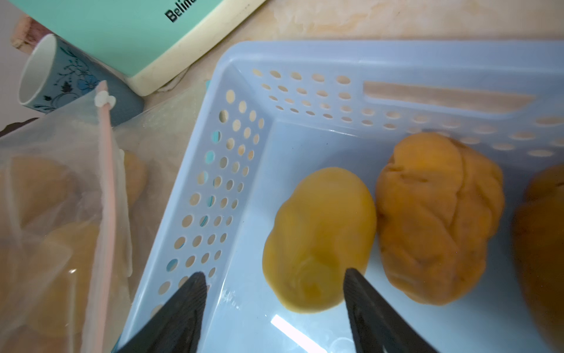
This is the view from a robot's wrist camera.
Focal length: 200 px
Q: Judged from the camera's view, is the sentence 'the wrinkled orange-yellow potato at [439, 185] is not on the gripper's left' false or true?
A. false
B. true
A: B
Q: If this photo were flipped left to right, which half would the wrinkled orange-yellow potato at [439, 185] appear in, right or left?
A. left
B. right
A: A
